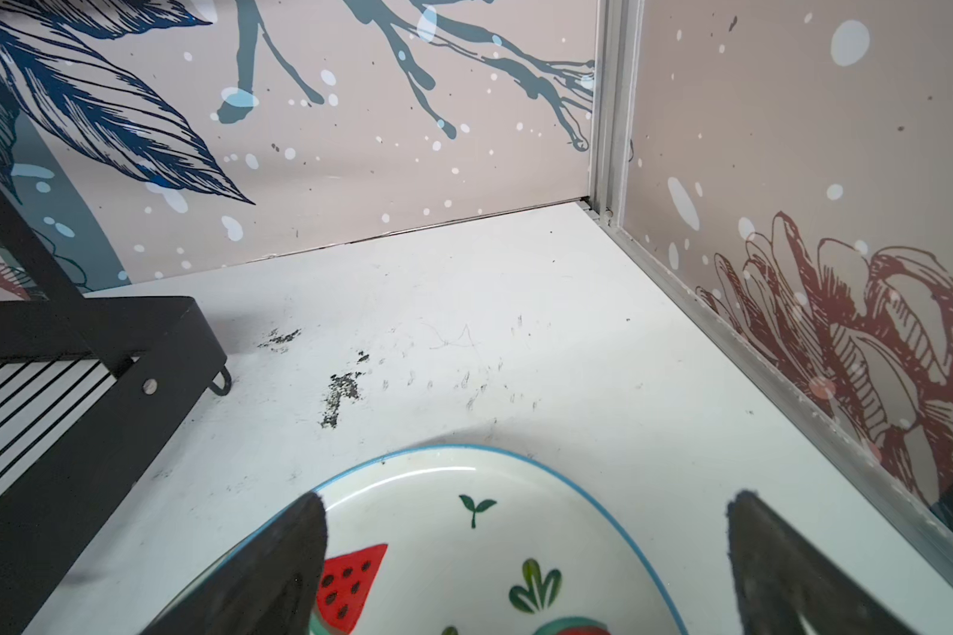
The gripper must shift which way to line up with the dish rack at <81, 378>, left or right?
left
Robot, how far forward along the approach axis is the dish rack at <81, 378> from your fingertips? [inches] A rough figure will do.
6
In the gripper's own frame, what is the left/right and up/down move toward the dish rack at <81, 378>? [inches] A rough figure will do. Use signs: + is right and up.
(-12, -4)
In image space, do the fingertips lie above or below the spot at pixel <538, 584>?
above
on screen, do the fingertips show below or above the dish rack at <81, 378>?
below
